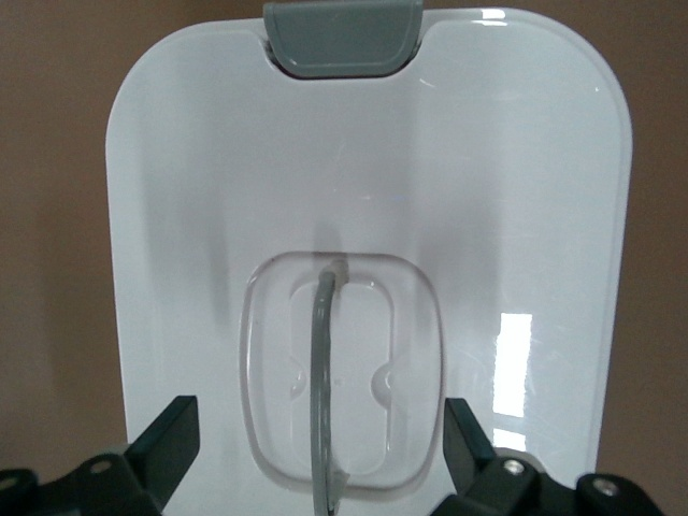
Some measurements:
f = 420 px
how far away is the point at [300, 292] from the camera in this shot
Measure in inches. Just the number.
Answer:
7.5
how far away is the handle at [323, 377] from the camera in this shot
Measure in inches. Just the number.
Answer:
6.8
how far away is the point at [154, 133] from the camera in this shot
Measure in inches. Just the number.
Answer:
7.3
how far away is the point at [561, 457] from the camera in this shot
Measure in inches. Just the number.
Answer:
7.3
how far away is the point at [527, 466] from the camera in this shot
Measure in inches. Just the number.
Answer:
4.1
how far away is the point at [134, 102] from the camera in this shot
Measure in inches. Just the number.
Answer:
7.3
